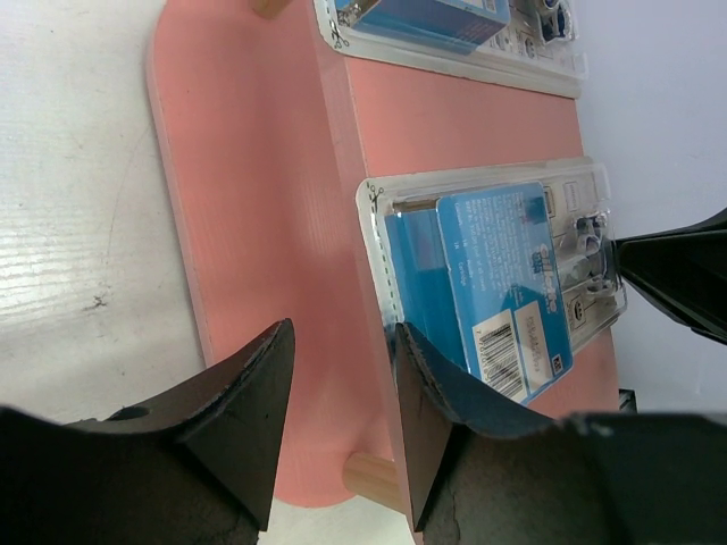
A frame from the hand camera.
Depth-wise, point 309,282 exceeds point 280,392 by 20.8 cm.
A string stretched from point 491,276 to point 117,59 would measure 27.1 cm.
The range from the camera to point 674,251 is 24.9 cm.
Point 27,242 is at a depth of 24.4 cm.
The z-distance from the camera to point 491,276 is 16.5 cm.
